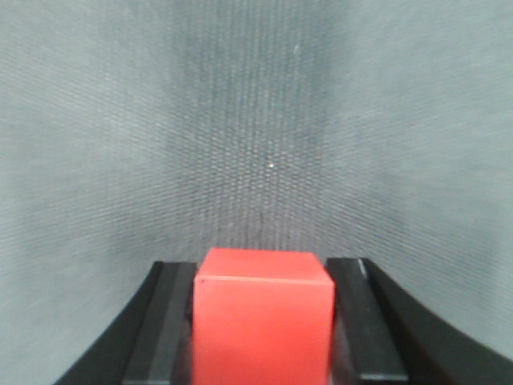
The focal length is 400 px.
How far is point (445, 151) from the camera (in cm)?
13.9
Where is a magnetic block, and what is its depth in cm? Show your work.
Position in the image: (262, 313)
Endpoints: (193, 316), (331, 318)
Apparent size = √((331 − 193)² + (318 − 316)²) = 138 px
Real size ≈ 3.2 cm
Distance = focal length × real size / apparent size = 400 × 3.2 / 138 = 9.3 cm
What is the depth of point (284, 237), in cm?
13.8
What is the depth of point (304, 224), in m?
0.138
